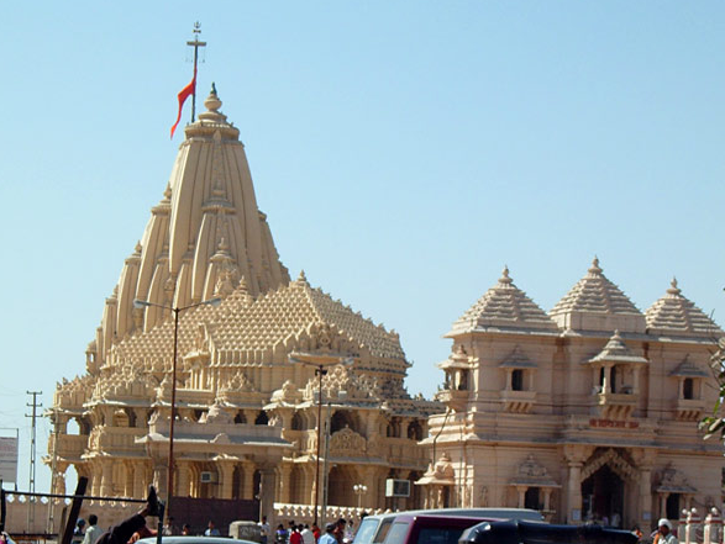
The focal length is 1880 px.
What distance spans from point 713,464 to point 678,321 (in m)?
5.73

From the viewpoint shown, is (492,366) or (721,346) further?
(492,366)

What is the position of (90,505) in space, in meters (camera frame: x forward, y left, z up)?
(72.19, 10.46, -8.99)

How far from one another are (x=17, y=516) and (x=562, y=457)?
2045cm

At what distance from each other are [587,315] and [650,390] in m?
3.81

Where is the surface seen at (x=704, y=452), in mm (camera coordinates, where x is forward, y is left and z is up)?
(72428, -13227, -6972)

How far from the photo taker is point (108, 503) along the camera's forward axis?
7475cm

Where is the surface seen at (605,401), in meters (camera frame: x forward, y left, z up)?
(70.45, -9.15, -4.88)

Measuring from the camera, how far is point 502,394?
71027mm

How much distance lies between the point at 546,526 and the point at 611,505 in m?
55.9

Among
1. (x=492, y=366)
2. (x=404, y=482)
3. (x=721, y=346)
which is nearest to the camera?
(x=721, y=346)

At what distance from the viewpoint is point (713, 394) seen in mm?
73621

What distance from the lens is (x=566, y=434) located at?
70.6m

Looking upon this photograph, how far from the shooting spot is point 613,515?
71932mm

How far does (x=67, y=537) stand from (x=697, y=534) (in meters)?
43.5

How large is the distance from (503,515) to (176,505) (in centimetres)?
3453

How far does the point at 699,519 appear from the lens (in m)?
66.9

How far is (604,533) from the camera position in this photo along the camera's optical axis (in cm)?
1764

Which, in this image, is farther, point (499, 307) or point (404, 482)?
point (499, 307)

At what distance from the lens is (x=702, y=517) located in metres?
69.9

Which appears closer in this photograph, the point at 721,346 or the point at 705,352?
the point at 721,346

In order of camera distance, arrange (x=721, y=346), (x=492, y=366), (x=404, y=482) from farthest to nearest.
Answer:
(x=492, y=366)
(x=404, y=482)
(x=721, y=346)

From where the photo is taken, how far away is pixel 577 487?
7038 cm
